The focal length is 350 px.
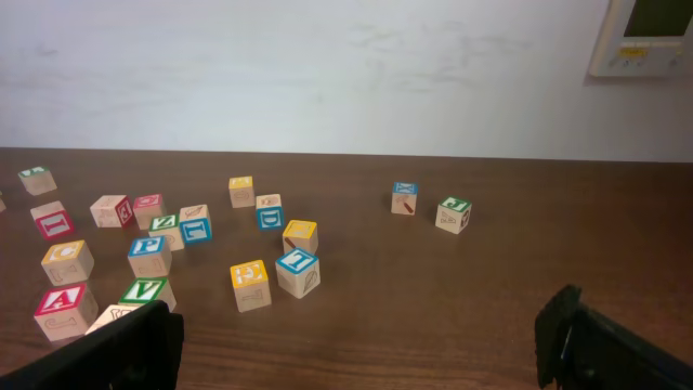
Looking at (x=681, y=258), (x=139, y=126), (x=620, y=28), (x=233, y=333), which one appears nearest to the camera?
(x=233, y=333)

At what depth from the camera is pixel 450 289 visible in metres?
0.346

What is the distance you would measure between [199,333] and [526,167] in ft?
1.816

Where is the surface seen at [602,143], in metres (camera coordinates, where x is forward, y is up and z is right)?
(0.609, 0.088, 0.454)

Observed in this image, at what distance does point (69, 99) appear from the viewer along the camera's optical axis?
0.624m

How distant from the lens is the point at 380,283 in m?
0.354

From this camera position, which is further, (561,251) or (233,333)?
(561,251)

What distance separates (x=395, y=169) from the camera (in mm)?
589

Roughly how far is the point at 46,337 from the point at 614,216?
0.642 metres

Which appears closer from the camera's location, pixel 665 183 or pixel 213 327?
pixel 213 327

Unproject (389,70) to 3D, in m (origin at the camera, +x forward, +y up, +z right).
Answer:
(0.571, 0.200, 0.075)

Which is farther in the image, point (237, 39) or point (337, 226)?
point (237, 39)

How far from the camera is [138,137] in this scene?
2.145 feet

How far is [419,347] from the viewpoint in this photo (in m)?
0.289

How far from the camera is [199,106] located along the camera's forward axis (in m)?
0.618

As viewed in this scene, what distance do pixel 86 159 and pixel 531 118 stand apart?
2.586 ft

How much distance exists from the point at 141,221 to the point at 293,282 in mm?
236

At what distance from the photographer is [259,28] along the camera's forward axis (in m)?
0.551

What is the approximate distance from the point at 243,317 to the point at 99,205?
0.854 ft

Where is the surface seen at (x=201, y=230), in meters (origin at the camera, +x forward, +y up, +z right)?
(0.411, -0.043, -0.166)

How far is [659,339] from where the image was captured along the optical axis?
0.295m

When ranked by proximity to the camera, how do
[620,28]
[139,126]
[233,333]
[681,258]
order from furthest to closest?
1. [139,126]
2. [620,28]
3. [681,258]
4. [233,333]

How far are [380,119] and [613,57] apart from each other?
369mm
